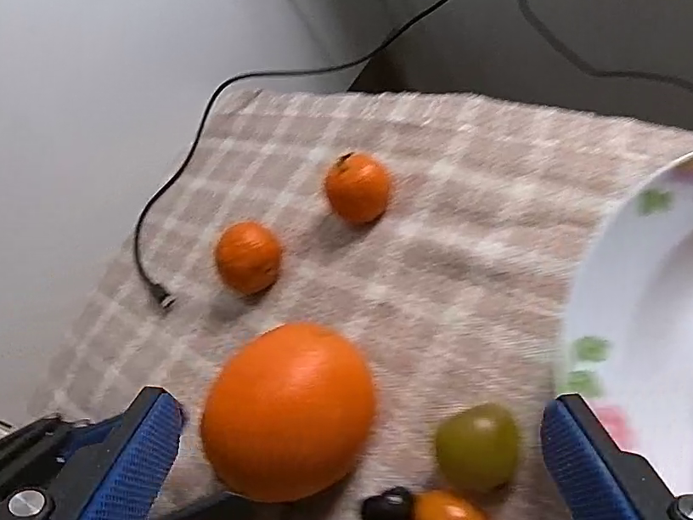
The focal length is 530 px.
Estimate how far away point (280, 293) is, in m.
0.291
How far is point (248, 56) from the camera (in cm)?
48.2
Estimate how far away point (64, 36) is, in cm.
33.9
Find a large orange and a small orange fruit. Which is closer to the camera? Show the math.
Large orange: at (290, 409), depth ≈ 17.7 cm
Small orange fruit: at (355, 182), depth ≈ 27.3 cm
Comparison: 17.7 < 27.3
Answer: large orange
